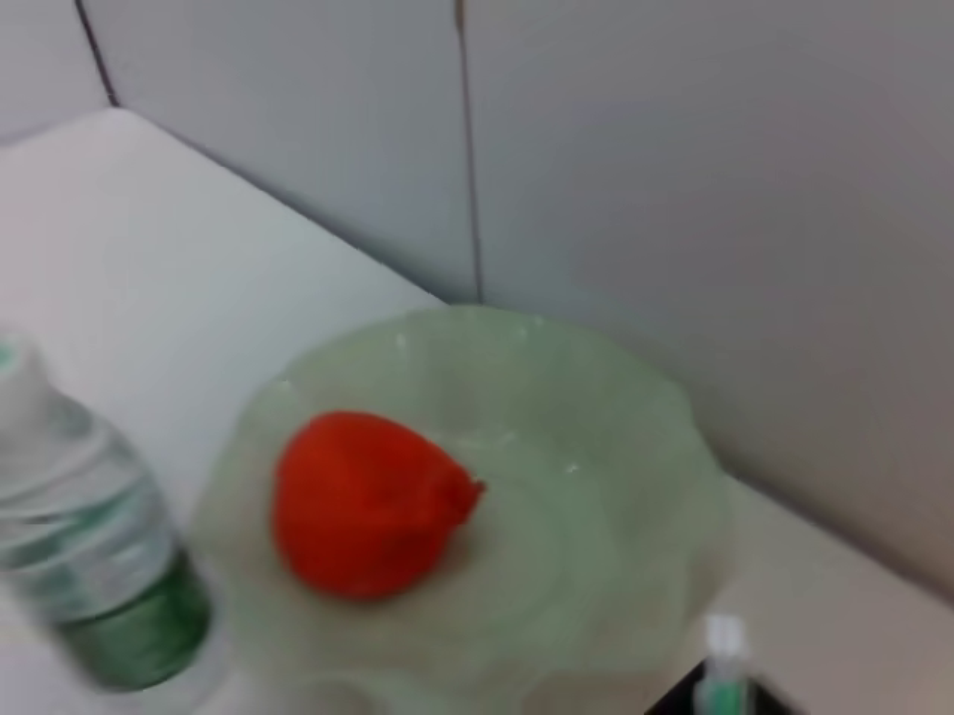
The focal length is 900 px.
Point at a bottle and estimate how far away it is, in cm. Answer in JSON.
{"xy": [90, 551], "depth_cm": 29.2}
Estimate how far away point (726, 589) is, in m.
0.400
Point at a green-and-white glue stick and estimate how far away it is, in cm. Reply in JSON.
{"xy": [726, 671], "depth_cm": 25.9}
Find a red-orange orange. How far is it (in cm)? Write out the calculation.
Location: (364, 498)
Opposite edges: (282, 455), (438, 560)
Apparent span = √((438 − 282)² + (560 − 455)²) = 188 px
Real span ≈ 8.0 cm
Depth = focal length × real span / apparent span = 900 × 8.0 / 188 = 38.3 cm
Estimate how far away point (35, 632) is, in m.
0.401
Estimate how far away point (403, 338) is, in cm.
44.9
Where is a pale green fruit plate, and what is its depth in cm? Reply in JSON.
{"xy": [598, 447], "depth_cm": 43.4}
